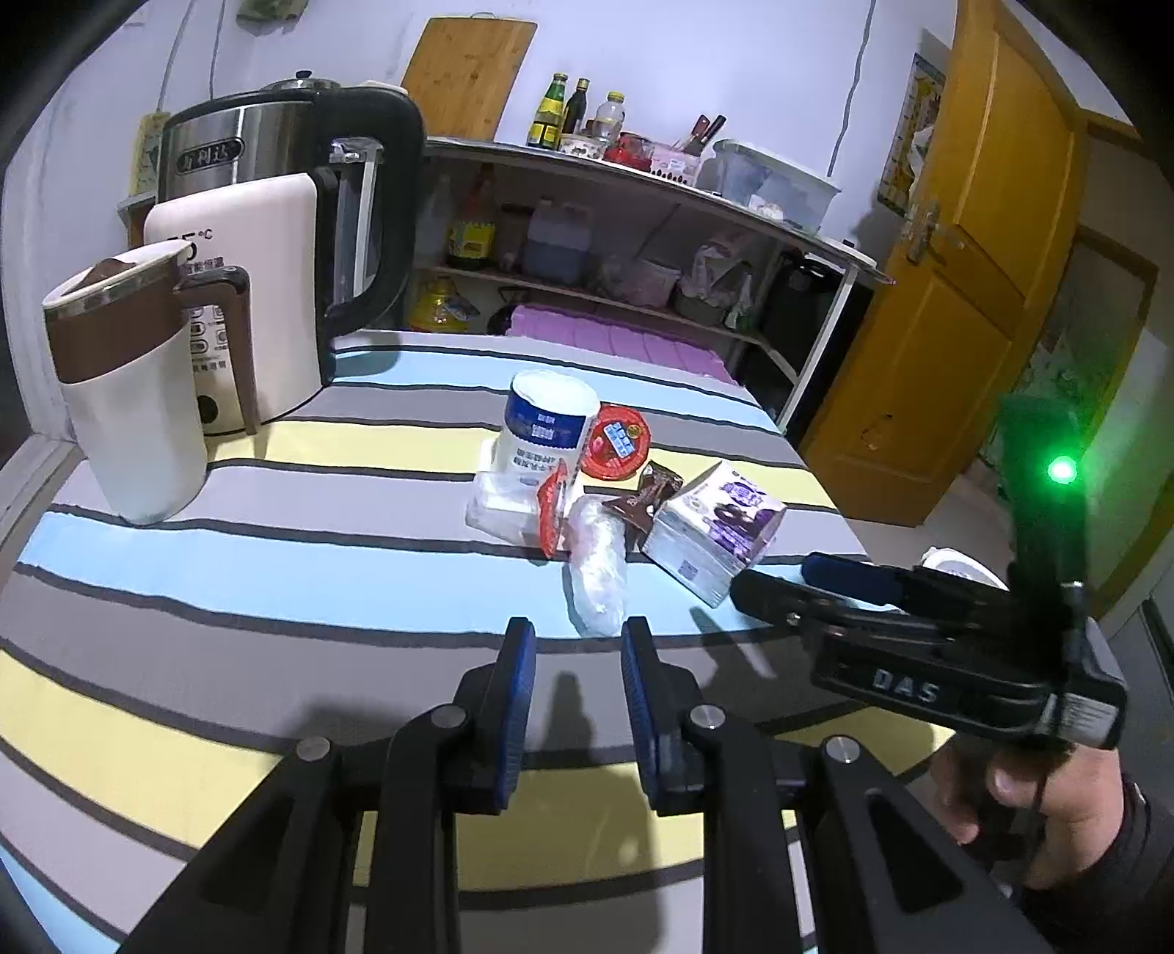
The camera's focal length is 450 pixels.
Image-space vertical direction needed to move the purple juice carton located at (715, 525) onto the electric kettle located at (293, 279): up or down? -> up
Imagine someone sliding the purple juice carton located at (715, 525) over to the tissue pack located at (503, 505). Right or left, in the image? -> left
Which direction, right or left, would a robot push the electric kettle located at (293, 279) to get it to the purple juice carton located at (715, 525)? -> right
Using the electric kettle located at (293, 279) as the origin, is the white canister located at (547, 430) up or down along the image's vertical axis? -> down
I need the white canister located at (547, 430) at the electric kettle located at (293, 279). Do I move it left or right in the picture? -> left
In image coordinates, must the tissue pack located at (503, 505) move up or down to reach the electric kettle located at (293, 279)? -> up
